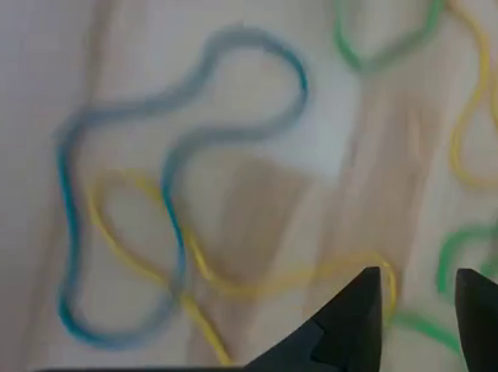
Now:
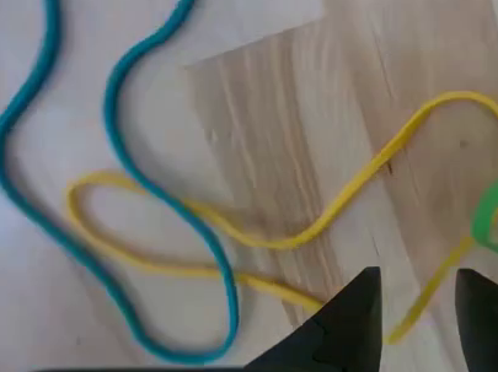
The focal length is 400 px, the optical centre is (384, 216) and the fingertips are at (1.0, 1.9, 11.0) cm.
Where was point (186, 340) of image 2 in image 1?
[98, 322]
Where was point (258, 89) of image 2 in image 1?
[274, 192]
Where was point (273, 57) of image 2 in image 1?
[291, 185]
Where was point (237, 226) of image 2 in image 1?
[204, 259]
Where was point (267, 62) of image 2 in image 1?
[287, 184]
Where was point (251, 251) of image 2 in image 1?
[201, 279]
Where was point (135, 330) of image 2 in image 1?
[63, 294]
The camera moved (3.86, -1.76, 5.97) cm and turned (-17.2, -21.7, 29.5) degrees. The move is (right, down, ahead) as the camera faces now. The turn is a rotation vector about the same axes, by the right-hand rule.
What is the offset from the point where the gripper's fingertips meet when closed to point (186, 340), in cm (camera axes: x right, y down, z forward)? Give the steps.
Same point in image 1: (98, 322)
Lens distortion: small
Without the rotation = (98, 322) rotated by (17.2, 21.7, -29.5) degrees = (332, 264)
Shift in x = 332 − 186 = 146 px
Pixels from centre = 332 − 384 = -52 px
Depth = (focal length × move right − pixels from centre × move ahead) ÷ shift = (400 × 3.86 − (-52) × 5.97) ÷ 146 = (1544 − (-310.44)) ÷ 146 = 1854.44 ÷ 146 = 12.7 cm
Right of the camera = (x − centre x) × depth ÷ focal length = (186 − 384) × 12.7 ÷ 400 = -6.3 cm
Down from the camera = (y − centre y) × depth ÷ focal length = (340 − 216) × 12.7 ÷ 400 = 3.9 cm
Offset = (right, down, depth) − fingertips = (-6.3, 3.9, 12.7) − (1.0, 1.9, 11.0) = (-7.3, 2.0, 1.7) cm
Between the fingers? no
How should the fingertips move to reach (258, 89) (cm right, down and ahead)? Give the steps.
Same point in image 1: (274, 192)
Lens distortion: small
Without the rotation = (274, 192) rotated by (17.2, 21.7, -29.5) degrees = (393, 94)
Shift in x = 393 − 258 = 135 px
Pixels from centre = 393 − 384 = 9 px
Depth = (focal length × move right − pixels from centre × move ahead) ÷ shift = (400 × 3.86 − 9 × 5.97) ÷ 135 = (1544 − 53.73) ÷ 135 = 1490.27 ÷ 135 = 11.0 cm
Right of the camera = (x − centre x) × depth ÷ focal length = (258 − 384) × 11.0 ÷ 400 = -3.5 cm
Down from the camera = (y − centre y) × depth ÷ focal length = (89 − 216) × 11.0 ÷ 400 = -3.5 cm
Offset = (right, down, depth) − fingertips = (-3.5, -3.5, 11.0) − (1.0, 1.9, 11.0) = (-4.5, -5.4, 0.0) cm
Between the fingers? no
